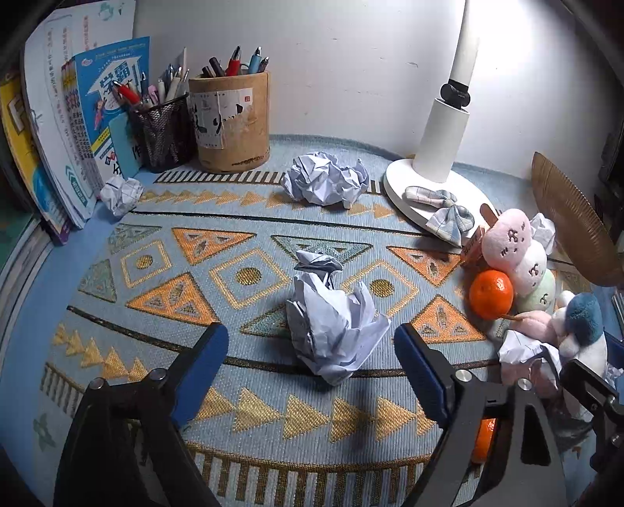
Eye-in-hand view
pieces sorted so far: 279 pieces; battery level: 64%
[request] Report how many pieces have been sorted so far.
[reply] So far, 279 pieces have been sorted.
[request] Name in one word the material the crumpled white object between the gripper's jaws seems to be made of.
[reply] Paper
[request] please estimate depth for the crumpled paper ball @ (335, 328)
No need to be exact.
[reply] 0.10 m
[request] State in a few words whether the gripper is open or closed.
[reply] The gripper is open.
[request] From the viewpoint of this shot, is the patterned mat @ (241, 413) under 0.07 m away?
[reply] no
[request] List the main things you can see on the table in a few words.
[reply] crumpled paper, pen holders, books, lamp base, oranges, plush toys, woven tray
